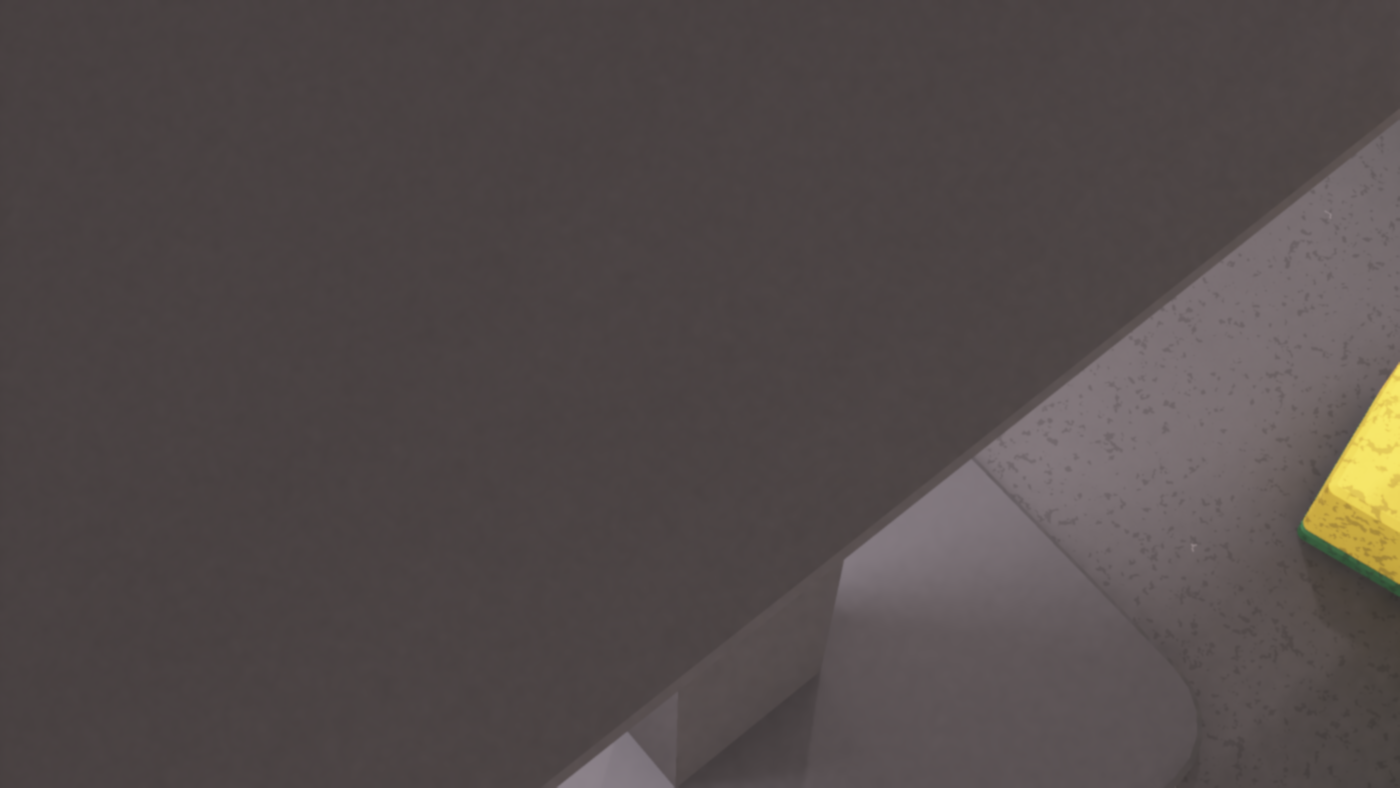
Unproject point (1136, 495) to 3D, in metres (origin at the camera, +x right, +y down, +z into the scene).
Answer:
(0.135, 0.031, 0.655)

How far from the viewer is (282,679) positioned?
31.6cm

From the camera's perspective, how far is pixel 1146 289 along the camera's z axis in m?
0.50

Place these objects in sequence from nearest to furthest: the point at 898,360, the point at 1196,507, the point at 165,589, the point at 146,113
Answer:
1. the point at 146,113
2. the point at 165,589
3. the point at 898,360
4. the point at 1196,507

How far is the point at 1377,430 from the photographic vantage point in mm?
624

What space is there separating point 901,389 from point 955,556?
218mm

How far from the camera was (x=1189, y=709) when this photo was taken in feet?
2.02

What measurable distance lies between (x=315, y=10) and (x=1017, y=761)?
1.471 feet

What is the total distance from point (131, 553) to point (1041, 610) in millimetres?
411

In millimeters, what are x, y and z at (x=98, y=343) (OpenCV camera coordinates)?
(-62, -5, 217)

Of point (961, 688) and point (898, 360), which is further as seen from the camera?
point (961, 688)

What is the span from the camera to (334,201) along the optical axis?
22.8 centimetres

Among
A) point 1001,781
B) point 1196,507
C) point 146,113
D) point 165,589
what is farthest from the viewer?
point 1196,507

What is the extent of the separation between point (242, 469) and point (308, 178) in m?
0.05

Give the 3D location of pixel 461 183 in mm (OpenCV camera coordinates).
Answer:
(-27, -24, 243)

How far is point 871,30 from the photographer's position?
0.29 meters

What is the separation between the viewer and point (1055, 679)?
24.30 inches

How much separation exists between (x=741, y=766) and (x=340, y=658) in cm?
29.4

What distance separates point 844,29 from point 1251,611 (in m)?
0.40

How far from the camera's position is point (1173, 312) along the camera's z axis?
0.68 meters

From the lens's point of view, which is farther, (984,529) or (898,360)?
(984,529)

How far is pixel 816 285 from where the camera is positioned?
1.141 feet

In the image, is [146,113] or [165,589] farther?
[165,589]
